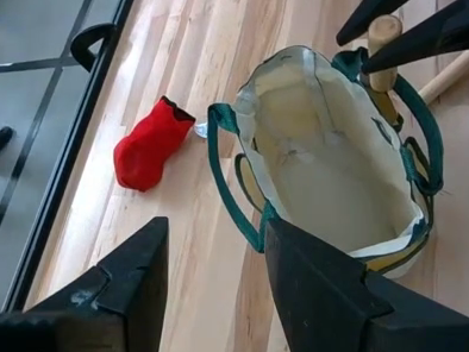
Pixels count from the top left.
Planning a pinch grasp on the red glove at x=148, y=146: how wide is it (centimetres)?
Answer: 6.0 centimetres.
